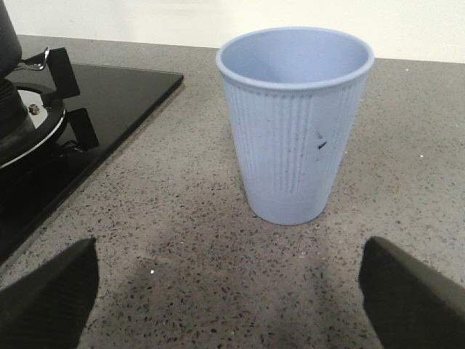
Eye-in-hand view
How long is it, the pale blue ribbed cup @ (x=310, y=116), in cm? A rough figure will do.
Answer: 11 cm
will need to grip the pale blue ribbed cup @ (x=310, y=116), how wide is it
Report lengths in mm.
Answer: 67 mm
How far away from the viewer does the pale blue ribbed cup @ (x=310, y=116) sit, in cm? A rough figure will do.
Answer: 17 cm
